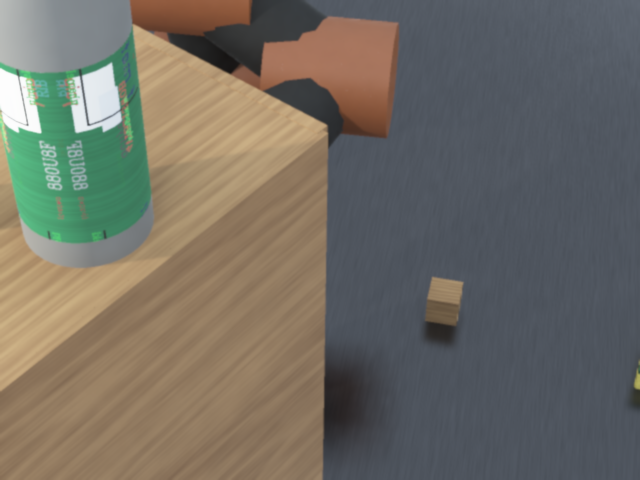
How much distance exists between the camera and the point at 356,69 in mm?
1089

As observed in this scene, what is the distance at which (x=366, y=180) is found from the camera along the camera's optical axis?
4.544 ft

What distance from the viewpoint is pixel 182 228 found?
579mm

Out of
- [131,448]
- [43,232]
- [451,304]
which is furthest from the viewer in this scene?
[451,304]

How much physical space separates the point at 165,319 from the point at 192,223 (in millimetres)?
45

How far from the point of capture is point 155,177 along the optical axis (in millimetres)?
603

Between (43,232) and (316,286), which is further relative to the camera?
(316,286)

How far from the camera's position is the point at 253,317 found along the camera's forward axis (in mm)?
653

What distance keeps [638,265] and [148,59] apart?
0.759 m

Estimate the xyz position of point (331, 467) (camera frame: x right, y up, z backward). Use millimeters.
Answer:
(10, -197, -1119)

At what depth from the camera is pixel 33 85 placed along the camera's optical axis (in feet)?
1.614

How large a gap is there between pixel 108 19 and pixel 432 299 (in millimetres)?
771

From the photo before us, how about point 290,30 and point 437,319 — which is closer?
point 290,30

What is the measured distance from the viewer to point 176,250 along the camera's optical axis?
1.866 ft

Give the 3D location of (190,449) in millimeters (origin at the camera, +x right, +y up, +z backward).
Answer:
(-66, -107, -664)

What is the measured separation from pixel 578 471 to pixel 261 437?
1.566ft

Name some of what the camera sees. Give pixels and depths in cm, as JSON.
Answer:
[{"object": "block", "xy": [444, 301], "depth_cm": 121.9}]

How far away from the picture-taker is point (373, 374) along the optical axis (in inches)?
47.00
